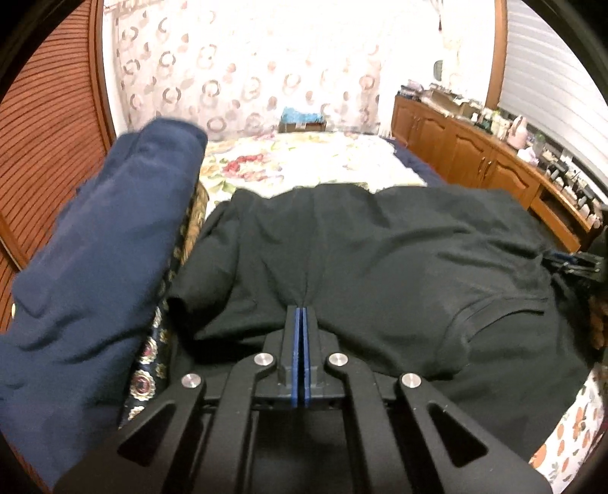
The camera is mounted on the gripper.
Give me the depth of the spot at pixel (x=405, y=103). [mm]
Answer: 1610
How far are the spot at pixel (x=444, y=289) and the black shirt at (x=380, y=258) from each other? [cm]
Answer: 6.8
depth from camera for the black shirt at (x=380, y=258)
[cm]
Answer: 19.5
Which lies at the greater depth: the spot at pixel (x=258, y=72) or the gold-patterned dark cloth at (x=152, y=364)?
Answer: spot at pixel (x=258, y=72)
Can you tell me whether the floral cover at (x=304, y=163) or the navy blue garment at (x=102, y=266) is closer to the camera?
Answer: navy blue garment
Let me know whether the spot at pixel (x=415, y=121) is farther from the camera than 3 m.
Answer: no
